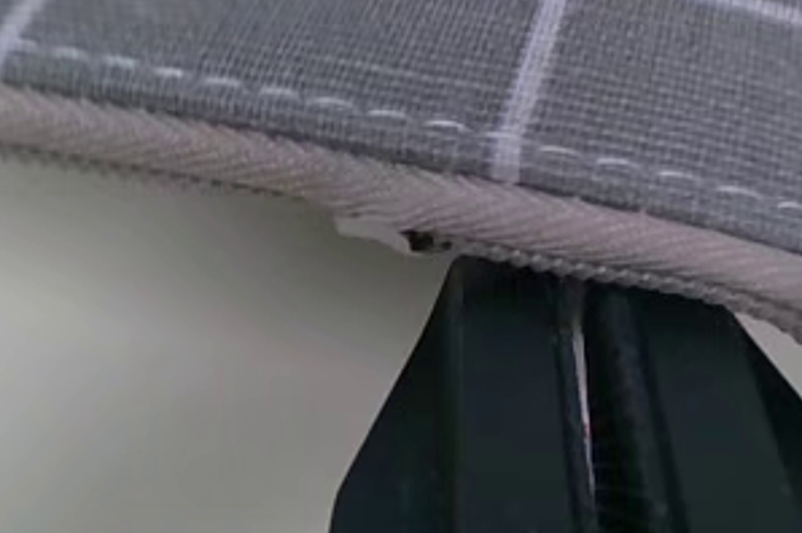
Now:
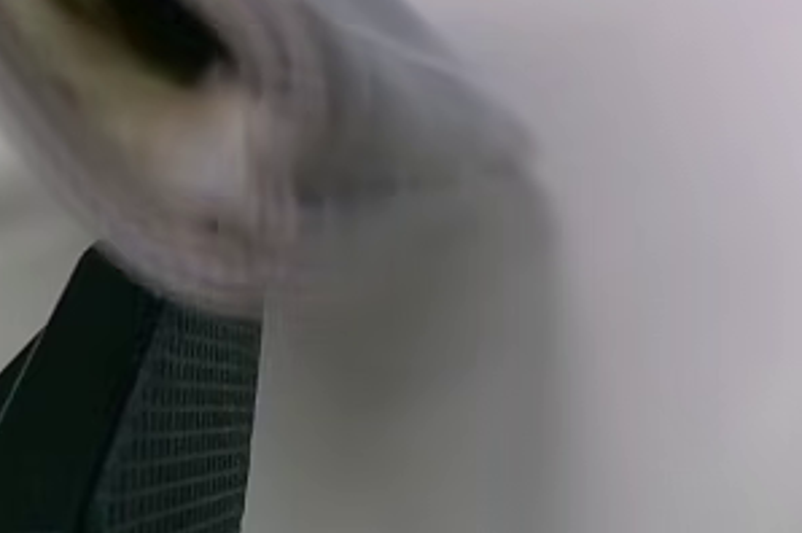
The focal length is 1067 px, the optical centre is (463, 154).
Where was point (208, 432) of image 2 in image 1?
on the gripper
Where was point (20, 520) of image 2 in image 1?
on the gripper
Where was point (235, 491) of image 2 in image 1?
on the gripper
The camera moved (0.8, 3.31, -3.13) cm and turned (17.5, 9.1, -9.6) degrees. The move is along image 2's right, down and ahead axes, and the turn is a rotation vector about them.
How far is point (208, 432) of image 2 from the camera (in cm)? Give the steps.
Same point in image 1: it moves with the camera, so can't triangulate
Estimated depth ≈ 7.6 cm
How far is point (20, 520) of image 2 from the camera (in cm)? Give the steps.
Same point in image 1: it moves with the camera, so can't triangulate
Estimated depth ≈ 5.8 cm
